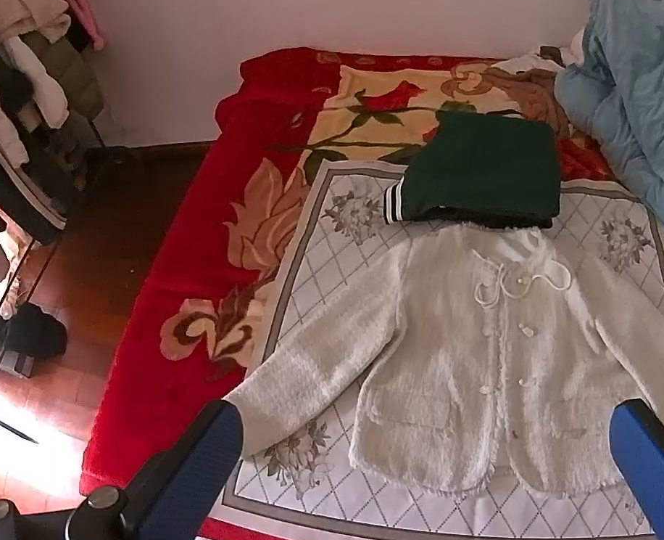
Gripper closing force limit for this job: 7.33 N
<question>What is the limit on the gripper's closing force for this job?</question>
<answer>The closing force limit is 7.33 N.</answer>
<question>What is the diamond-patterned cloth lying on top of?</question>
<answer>A red floral blanket</answer>
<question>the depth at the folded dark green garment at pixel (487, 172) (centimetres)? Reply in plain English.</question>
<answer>Seen from the camera, the folded dark green garment at pixel (487, 172) lies at a depth of 85.4 cm.</answer>
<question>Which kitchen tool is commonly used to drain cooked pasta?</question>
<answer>A colander</answer>
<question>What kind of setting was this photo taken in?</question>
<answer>It looks like a bedroom with a wooden floor and a pale wall.</answer>
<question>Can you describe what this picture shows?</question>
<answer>A white button-front jacket is laid out flat near a folded dark green garment, with gripper jaws at the bottom edge and other clothes hanging at the left.</answer>
